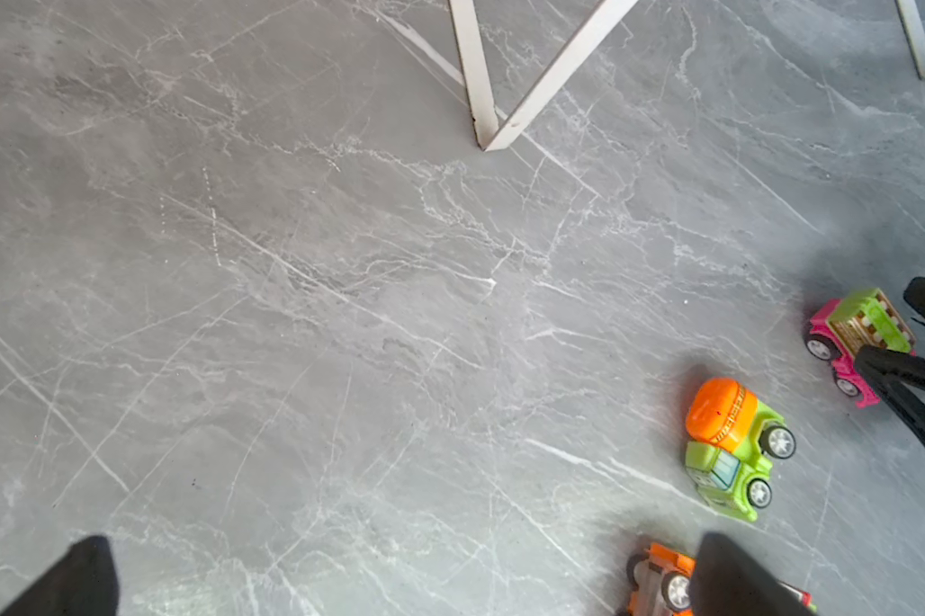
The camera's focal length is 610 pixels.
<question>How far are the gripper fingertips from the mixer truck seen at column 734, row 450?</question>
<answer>22.4 cm</answer>
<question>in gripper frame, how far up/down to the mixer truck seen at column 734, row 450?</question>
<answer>11.2 cm down</answer>
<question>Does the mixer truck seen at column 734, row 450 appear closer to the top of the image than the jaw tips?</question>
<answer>yes</answer>
